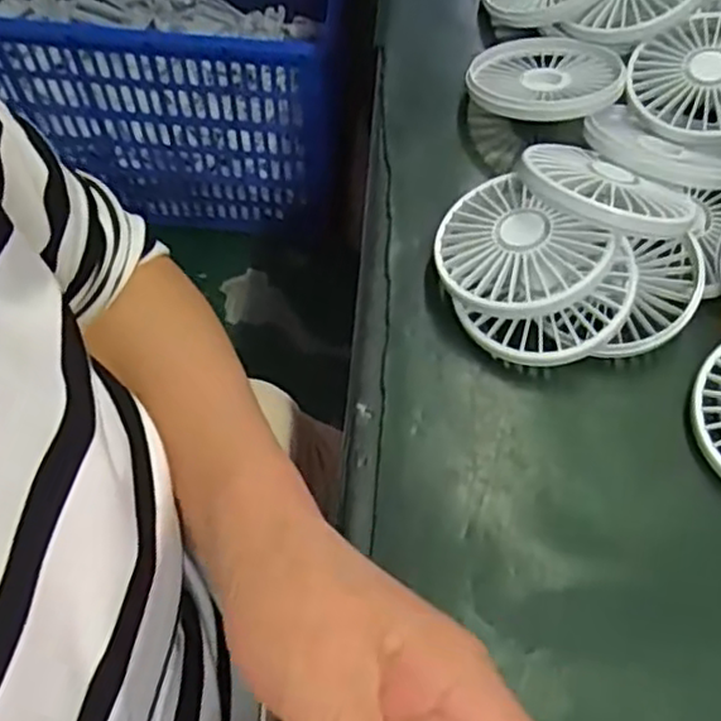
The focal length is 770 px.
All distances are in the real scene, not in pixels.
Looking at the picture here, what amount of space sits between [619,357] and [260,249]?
0.919 metres

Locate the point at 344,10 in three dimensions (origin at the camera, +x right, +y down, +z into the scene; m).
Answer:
(-0.027, -0.583, 1.259)

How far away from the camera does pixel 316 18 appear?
125.6cm

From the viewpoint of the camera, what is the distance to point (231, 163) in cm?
109.8

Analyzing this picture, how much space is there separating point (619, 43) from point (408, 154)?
5.80 inches

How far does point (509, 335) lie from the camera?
0.364 metres

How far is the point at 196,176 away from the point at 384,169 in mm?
766

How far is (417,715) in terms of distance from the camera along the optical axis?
20.6cm

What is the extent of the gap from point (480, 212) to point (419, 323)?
0.212 ft

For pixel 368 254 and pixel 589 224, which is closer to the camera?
pixel 589 224

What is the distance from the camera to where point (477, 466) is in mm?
348

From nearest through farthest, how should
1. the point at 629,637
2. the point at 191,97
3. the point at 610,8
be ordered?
the point at 629,637 < the point at 610,8 < the point at 191,97

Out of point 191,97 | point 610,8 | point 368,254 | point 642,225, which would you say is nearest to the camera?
point 642,225

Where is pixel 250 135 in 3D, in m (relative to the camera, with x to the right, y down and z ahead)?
(-0.147, -0.303, 1.031)

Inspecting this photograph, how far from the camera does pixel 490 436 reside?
0.354 meters

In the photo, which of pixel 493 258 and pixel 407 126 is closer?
pixel 493 258

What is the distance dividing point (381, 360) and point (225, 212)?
34.71 inches

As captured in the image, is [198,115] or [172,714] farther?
[198,115]

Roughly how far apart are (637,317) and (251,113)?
739 mm

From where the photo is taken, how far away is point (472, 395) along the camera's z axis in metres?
0.366

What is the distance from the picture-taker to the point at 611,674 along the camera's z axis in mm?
301

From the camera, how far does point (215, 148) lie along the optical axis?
1.069 m

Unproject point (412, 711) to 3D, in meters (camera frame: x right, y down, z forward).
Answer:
(0.014, 0.092, 0.207)
